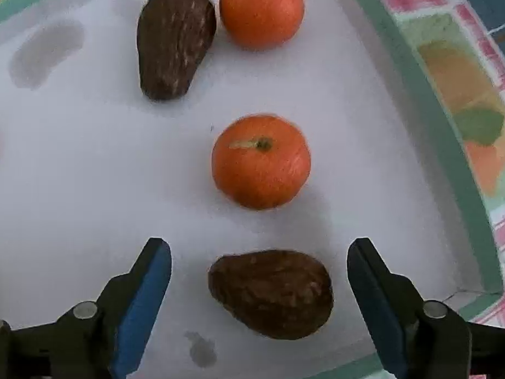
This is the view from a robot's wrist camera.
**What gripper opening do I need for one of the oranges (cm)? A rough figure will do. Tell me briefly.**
My estimate is 4 centimetres.

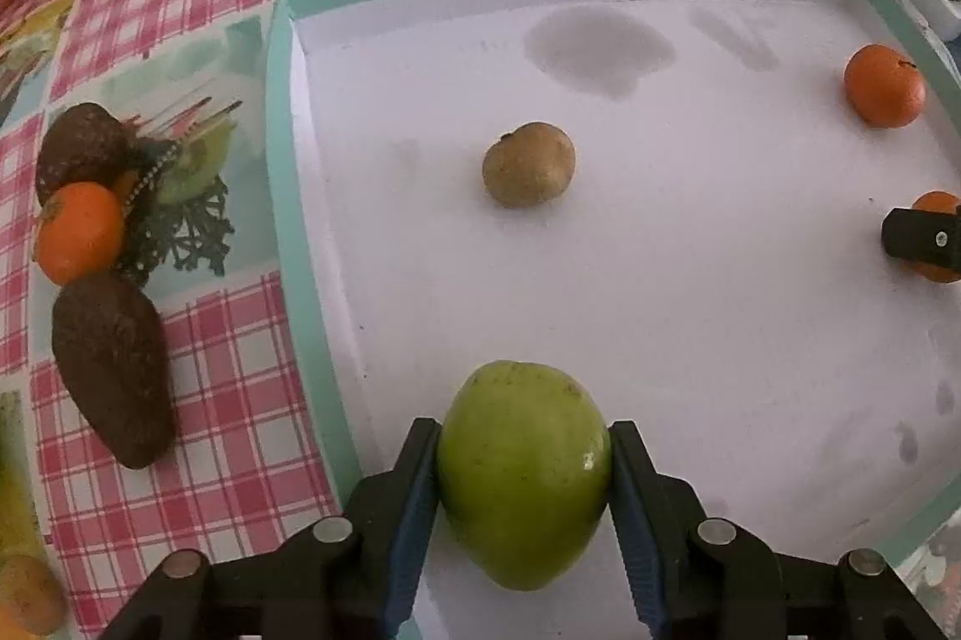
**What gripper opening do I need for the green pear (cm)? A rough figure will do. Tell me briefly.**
My estimate is 3 centimetres.

